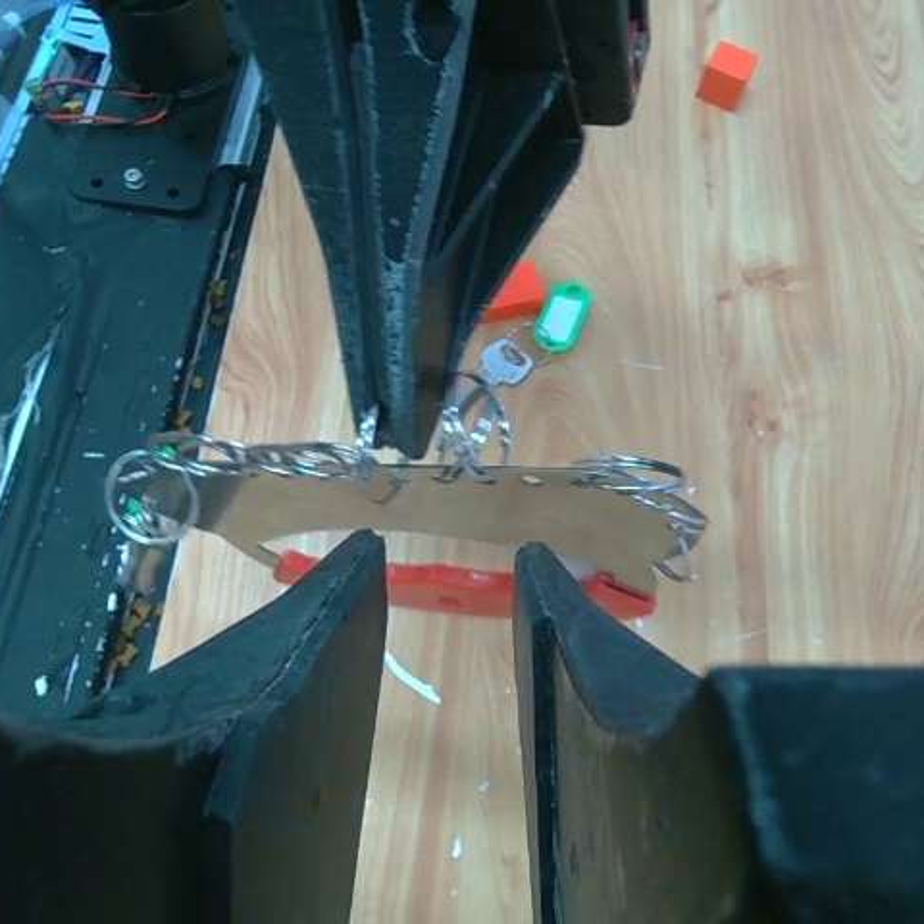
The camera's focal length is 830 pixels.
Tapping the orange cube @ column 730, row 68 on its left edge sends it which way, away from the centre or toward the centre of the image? away from the centre
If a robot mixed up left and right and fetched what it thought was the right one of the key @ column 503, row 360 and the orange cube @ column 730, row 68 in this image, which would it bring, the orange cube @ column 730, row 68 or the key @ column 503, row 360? the key
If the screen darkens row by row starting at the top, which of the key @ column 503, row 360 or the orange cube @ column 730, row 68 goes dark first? the orange cube
